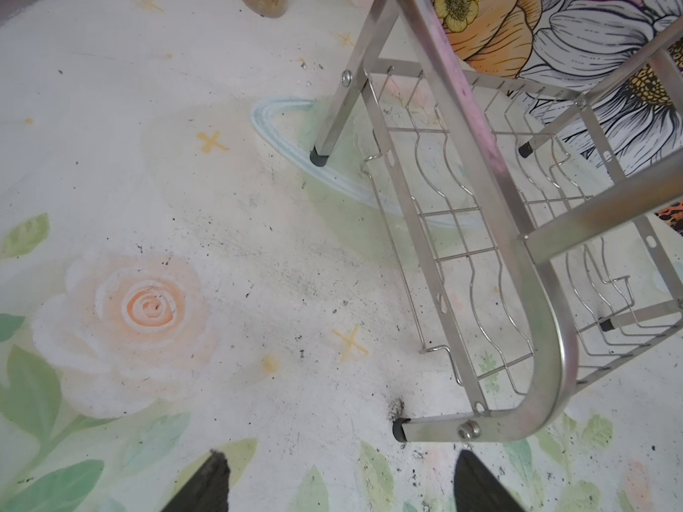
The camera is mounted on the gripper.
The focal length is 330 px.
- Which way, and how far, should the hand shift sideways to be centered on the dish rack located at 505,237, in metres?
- 0.065 m right.
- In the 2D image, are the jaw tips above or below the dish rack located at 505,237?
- Below.
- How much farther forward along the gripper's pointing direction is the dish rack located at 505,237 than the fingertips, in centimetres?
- 6.7 cm.
